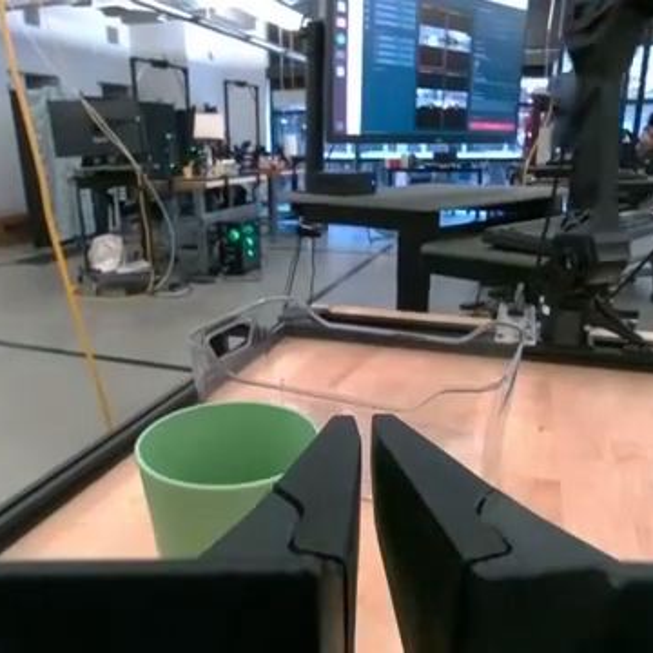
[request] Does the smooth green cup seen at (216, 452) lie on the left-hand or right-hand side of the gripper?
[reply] left
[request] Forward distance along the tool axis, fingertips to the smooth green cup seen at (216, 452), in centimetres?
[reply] around 17.9 cm
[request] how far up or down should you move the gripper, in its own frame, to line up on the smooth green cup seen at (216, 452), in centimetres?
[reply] 11.4 cm down
